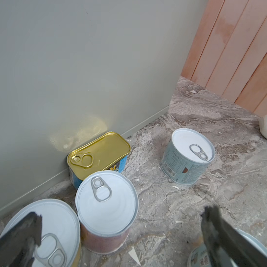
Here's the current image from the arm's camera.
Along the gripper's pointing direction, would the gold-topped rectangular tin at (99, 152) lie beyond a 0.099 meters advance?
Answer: yep
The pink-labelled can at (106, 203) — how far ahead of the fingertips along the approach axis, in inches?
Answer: 2.9 inches
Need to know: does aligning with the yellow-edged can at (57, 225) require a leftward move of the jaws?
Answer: yep
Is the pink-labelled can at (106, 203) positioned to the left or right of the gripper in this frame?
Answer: left
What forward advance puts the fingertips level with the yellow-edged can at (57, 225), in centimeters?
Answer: 4.9 centimeters
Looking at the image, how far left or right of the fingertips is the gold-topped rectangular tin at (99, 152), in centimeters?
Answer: left 2.9 centimeters
